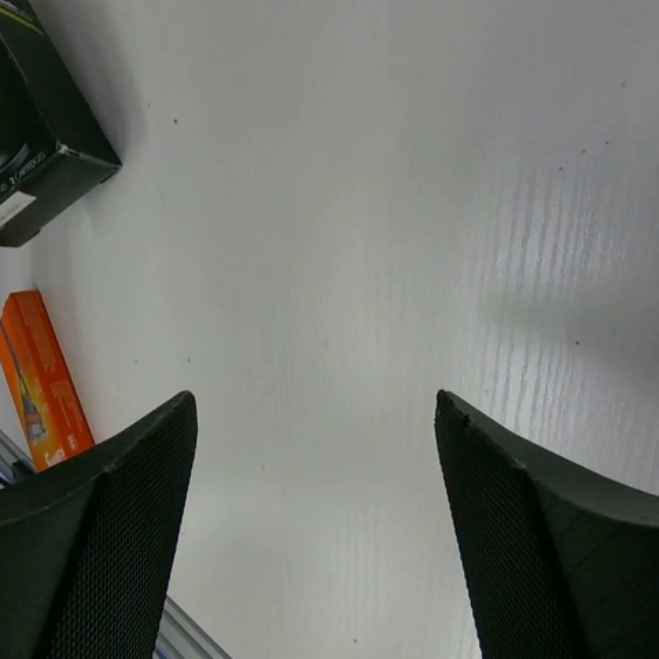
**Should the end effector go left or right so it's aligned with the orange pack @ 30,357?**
left

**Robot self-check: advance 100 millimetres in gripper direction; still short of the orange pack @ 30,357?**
yes

